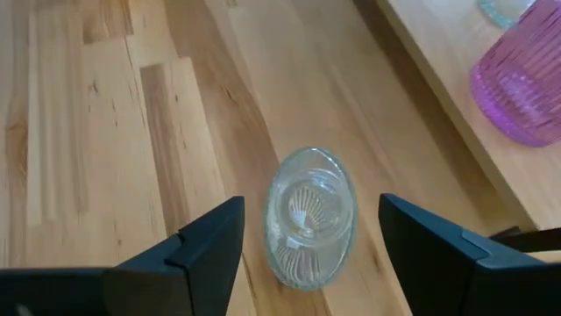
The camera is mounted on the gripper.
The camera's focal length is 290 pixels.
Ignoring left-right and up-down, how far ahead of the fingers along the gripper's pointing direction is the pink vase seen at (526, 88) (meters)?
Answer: About 0.066 m
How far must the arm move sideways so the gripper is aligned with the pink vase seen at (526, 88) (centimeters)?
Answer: Right by 12.4 cm
